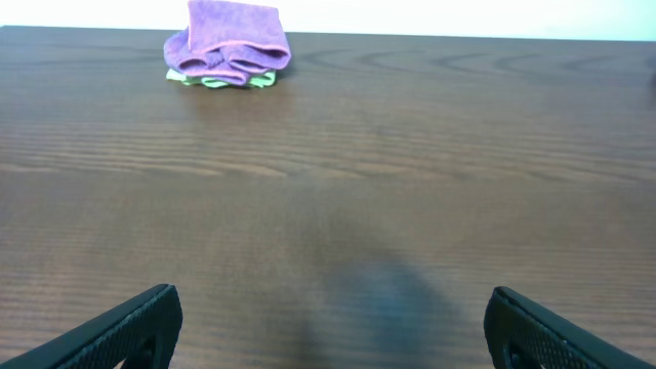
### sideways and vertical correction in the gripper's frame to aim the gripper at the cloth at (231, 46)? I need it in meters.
Left by 0.118 m, up by 0.047 m.

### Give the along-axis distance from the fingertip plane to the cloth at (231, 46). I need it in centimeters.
35.5 cm.

